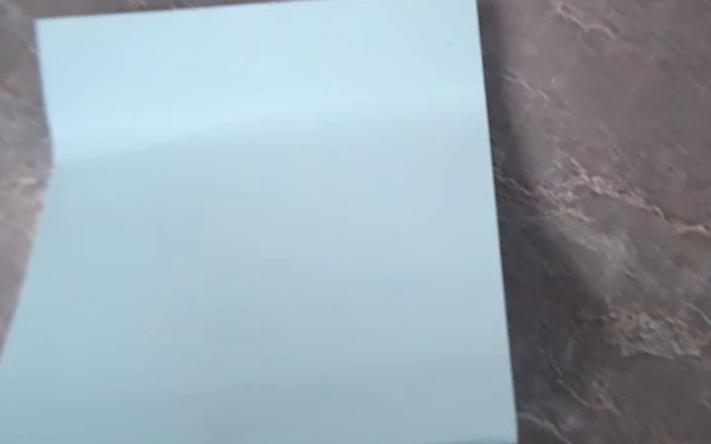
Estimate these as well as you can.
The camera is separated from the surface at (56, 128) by 13.1 centimeters.
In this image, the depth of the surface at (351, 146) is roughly 11.8 centimeters.
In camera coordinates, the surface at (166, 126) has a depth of 12.7 centimeters.
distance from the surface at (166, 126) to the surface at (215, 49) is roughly 1.6 centimeters
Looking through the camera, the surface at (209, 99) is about 12.6 centimeters away.
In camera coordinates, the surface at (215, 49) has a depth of 12.7 centimeters.
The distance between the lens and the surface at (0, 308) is 14.1 centimeters.
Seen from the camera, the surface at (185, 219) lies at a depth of 11.9 centimeters.
